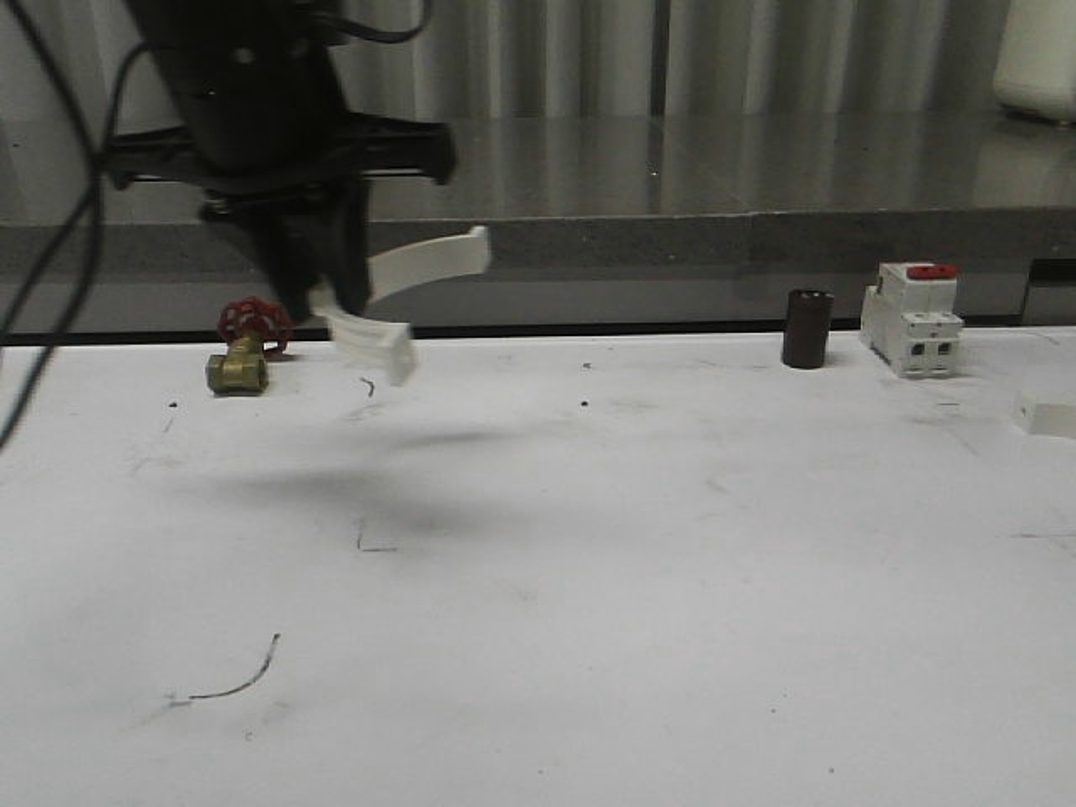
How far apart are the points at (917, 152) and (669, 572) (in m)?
1.089
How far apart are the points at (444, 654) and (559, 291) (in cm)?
37.6
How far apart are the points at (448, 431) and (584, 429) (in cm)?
8.5
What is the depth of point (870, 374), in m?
0.590
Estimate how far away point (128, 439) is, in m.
0.514
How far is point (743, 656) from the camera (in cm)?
33.4
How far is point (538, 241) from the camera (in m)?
0.621
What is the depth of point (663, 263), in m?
0.625
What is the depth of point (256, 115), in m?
0.323
